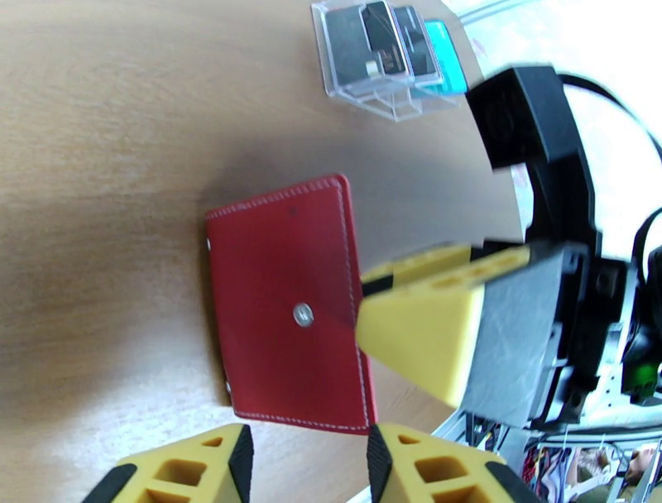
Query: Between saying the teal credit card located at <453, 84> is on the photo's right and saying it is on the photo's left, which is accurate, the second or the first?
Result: the first
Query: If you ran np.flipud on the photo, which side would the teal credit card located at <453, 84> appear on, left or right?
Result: right
